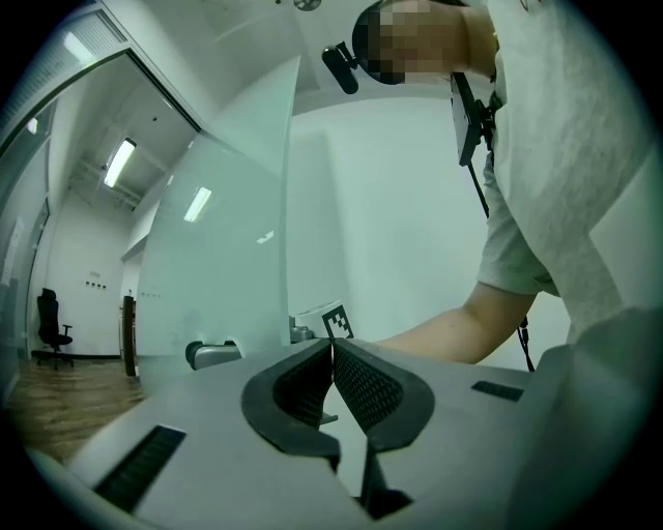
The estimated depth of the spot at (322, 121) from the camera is 32.4 inches.
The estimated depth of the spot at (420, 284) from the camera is 20.2 inches.
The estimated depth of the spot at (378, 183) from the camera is 24.7 inches.
